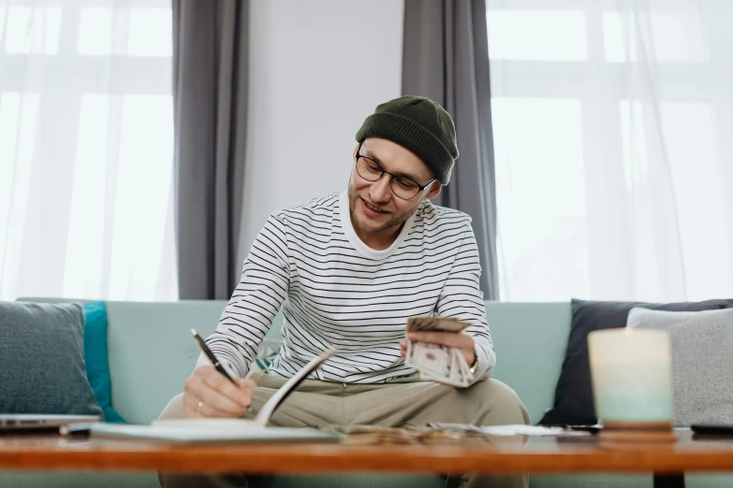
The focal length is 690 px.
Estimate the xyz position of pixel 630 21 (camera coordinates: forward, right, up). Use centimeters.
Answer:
(318, 122, 103)

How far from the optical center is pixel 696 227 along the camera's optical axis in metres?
3.04

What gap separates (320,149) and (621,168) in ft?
4.39

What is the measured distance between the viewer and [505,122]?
3109mm

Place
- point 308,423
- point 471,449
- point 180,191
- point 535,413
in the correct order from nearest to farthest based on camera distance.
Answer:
point 471,449 → point 308,423 → point 535,413 → point 180,191

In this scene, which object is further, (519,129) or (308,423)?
(519,129)

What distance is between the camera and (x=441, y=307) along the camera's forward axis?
5.62 feet

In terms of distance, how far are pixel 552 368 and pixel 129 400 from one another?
1.38 m

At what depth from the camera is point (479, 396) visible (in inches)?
52.1

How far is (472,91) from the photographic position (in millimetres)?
2965

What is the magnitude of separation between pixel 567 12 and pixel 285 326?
88.5 inches

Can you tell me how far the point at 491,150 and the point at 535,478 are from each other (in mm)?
1687

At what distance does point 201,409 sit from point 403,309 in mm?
698

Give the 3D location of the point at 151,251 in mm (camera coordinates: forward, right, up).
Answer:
(2980, -933, -34)

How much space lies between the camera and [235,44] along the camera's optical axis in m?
3.02

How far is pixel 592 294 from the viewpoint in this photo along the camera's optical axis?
9.80ft

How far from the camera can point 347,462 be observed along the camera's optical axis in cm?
62

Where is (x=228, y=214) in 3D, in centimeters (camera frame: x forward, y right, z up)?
(290, -58, 12)

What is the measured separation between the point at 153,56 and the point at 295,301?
1871 mm

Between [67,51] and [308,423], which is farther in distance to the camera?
[67,51]

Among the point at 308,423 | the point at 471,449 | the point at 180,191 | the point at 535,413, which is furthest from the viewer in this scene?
the point at 180,191

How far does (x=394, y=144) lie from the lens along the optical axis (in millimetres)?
1633
